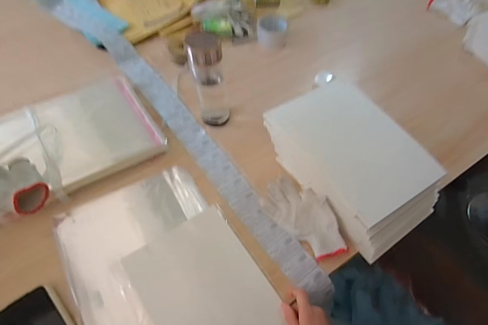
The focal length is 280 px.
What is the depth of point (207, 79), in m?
0.539
